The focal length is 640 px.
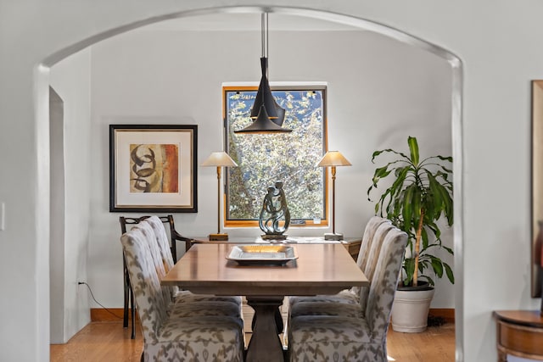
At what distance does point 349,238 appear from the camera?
575cm

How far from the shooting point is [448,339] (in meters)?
5.15

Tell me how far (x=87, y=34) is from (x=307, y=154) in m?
3.19

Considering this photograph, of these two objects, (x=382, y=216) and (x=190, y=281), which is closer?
(x=190, y=281)

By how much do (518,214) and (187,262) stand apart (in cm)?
189

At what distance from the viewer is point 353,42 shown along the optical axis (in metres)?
5.81

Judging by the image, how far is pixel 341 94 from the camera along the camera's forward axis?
581 centimetres

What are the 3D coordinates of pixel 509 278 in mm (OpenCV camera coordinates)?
(1118, 458, 3018)

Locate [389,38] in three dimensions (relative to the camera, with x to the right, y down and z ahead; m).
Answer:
(1.06, -1.29, 5.81)

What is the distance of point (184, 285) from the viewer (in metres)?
3.17

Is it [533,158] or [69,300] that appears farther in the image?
[69,300]

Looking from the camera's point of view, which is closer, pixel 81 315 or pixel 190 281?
pixel 190 281

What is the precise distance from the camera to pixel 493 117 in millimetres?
3012

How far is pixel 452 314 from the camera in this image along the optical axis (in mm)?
5750

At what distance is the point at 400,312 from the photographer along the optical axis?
17.6 feet

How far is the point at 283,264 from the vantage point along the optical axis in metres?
3.69

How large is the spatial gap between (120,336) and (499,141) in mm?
3578

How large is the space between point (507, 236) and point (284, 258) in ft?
4.01

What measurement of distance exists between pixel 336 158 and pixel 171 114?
156cm

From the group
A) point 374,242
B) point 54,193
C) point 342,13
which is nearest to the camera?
point 342,13

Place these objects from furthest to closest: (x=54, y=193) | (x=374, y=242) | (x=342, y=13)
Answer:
(x=54, y=193) > (x=374, y=242) > (x=342, y=13)

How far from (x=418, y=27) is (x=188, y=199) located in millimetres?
3285

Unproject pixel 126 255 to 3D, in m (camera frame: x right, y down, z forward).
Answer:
(-0.73, 0.38, 3.26)
